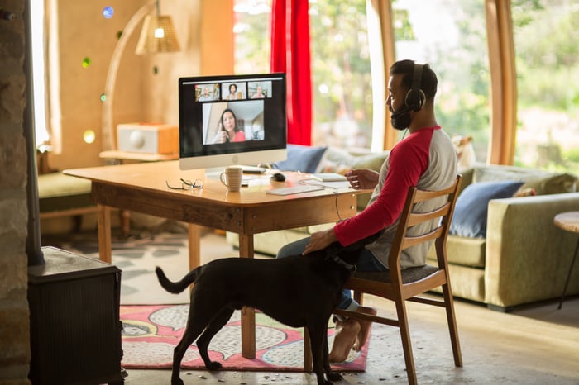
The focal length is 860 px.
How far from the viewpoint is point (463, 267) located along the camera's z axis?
16.4 feet

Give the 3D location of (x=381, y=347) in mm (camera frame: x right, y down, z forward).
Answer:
(451, 758, 4207)

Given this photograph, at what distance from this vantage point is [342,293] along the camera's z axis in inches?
144

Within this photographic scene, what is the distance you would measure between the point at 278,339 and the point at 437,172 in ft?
4.33

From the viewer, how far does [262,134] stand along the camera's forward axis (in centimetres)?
448

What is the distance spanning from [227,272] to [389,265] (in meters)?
0.66

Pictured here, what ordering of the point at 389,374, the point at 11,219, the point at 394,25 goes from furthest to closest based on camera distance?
the point at 394,25, the point at 389,374, the point at 11,219

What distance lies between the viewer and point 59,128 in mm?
7309

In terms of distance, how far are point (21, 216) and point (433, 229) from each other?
1.71 meters

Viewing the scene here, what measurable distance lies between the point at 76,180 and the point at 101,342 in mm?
3716

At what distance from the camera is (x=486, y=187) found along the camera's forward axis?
5.24 m

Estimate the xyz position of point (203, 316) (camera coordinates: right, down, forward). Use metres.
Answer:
(-0.35, 0.50, 3.49)

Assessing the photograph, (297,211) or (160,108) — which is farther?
(160,108)

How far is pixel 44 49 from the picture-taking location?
7.21 metres

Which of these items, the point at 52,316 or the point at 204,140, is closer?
the point at 52,316

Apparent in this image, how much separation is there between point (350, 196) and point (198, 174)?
0.90m

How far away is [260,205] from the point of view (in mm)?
3738

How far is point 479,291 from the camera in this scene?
4.91 metres

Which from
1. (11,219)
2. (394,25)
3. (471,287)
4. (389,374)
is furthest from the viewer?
(394,25)

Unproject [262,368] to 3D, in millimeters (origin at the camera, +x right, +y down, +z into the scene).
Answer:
(-121, 794, 3891)

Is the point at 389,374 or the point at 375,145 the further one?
the point at 375,145

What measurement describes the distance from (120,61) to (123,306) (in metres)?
3.26

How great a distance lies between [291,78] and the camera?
695 cm
